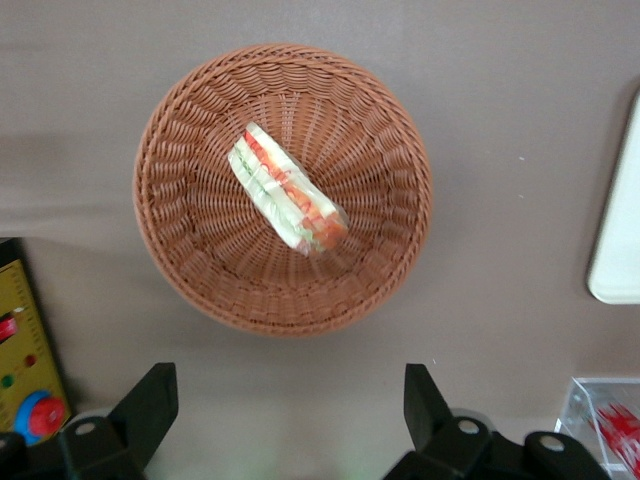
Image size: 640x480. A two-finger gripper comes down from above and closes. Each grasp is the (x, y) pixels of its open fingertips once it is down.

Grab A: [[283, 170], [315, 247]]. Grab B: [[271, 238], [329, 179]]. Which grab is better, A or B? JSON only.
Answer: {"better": "B", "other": "slips"}

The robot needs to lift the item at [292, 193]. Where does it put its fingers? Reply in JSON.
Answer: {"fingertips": [[272, 248], [319, 161]]}

